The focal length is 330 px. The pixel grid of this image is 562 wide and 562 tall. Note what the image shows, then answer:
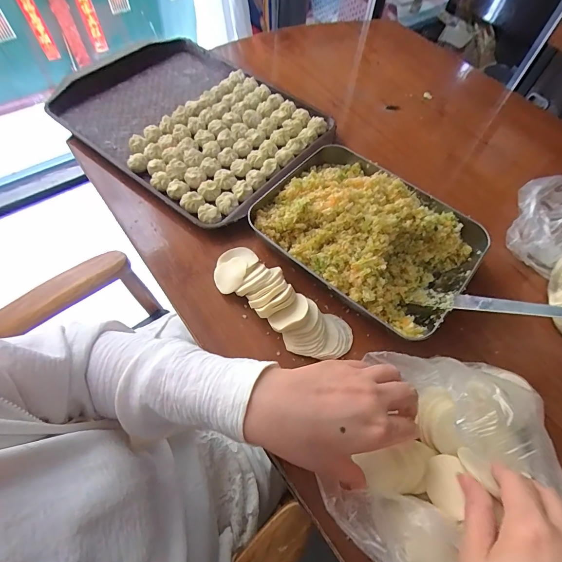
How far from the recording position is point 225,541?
1.405 ft

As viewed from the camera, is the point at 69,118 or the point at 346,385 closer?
the point at 346,385

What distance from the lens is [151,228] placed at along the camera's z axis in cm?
45.5

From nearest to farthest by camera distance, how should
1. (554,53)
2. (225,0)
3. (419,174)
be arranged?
1. (419,174)
2. (554,53)
3. (225,0)

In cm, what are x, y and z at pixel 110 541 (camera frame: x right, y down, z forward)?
(-12.1, 18.5, 23.8)

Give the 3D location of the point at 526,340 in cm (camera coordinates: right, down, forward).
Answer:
(28.8, 6.9, 39.3)

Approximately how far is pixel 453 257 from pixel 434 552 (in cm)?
31.9

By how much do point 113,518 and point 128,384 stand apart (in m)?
0.095

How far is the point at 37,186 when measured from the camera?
1.522 metres

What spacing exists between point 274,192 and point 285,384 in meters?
0.270

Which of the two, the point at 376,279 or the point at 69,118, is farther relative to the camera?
the point at 69,118

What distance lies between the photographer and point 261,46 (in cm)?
74.5

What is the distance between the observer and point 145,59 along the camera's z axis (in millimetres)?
622

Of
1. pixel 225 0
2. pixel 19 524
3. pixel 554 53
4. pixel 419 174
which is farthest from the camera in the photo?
pixel 225 0

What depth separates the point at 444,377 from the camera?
27.7 cm

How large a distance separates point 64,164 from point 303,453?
173.3 cm

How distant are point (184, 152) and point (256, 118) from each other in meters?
0.134

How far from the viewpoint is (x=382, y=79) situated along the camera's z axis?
74.5cm

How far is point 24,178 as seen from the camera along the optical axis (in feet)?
4.868

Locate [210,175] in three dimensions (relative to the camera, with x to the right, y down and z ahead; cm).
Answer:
(-10.1, -15.1, 48.0)

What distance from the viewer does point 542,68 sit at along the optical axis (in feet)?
2.276

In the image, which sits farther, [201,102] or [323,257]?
[201,102]

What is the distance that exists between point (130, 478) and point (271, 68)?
2.642 ft
